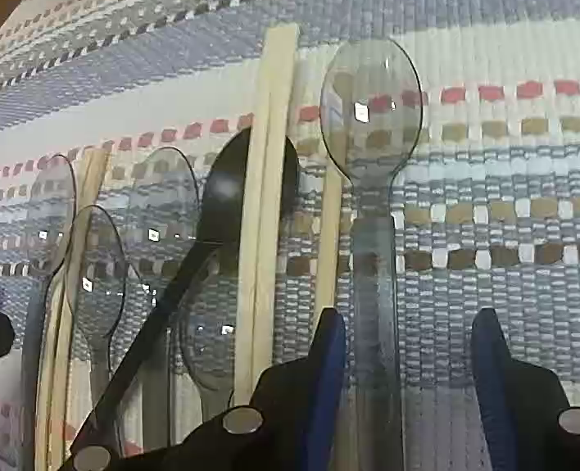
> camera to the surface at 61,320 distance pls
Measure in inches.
7.9 inches
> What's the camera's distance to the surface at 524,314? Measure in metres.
0.127 metres
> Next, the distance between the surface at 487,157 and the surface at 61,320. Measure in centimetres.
18.0 centimetres
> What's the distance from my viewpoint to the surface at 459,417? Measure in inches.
5.0 inches
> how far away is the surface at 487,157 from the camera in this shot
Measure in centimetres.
14.5 centimetres
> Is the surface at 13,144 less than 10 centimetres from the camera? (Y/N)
N
